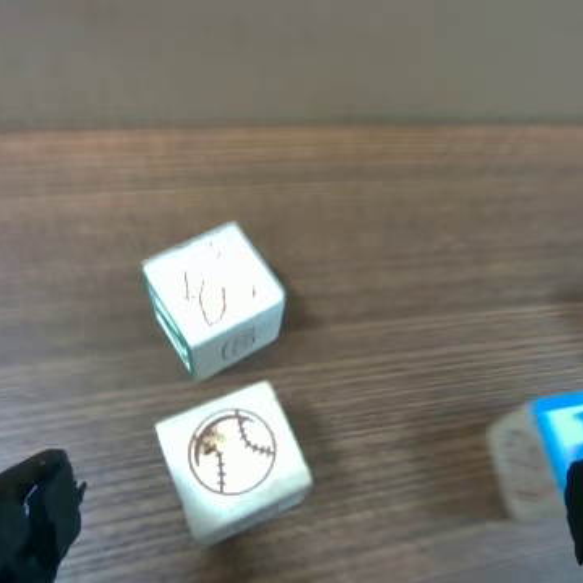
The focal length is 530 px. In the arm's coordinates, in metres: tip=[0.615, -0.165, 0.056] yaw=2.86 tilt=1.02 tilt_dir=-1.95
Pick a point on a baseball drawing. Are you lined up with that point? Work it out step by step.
Baseball drawing: pixel (230, 452)
Going straight down, the gripper lands at: (291, 528)
Offset right in the picture ≈ -0.018 m
Offset up in the picture ≈ 0.013 m
Picture right, in the arm's axes = (cos(yaw), sin(yaw)) = (cos(2.86), sin(2.86)) = (-0.961, 0.278)
Picture up, in the arm's axes = (-sin(yaw), cos(yaw)) = (-0.278, -0.961)
Move = offset right · picture right + offset up · picture up = -0.018 · (-0.961, 0.278) + 0.013 · (-0.278, -0.961) = (0.014, -0.017) m
Goal = tip + move = (0.615, -0.165) + (0.014, -0.017) = (0.629, -0.182) m
Distance to move = √(0.014² + (-0.017)²) = 0.022 m
Lined up (within 0.02 m)? 0.022 ≥ 0.02, so no
